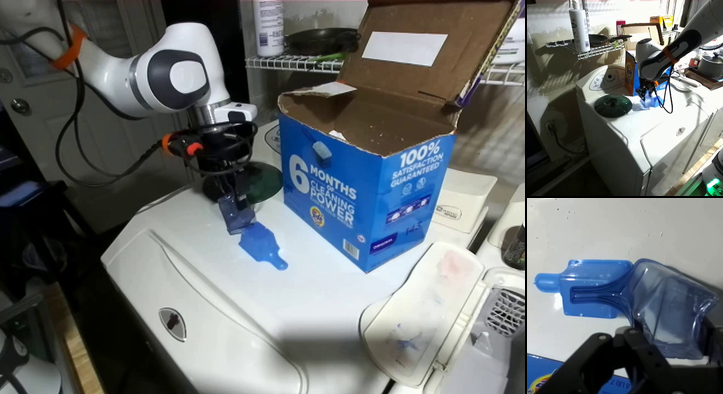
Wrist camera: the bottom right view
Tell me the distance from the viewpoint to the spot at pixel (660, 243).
21.1 cm
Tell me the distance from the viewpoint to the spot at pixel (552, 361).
29.9 cm
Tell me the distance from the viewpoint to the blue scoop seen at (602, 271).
20.6 cm
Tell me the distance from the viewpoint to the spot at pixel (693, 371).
9.1 cm
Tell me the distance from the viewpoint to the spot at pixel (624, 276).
19.7 cm
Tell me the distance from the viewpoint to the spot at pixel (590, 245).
22.9 cm
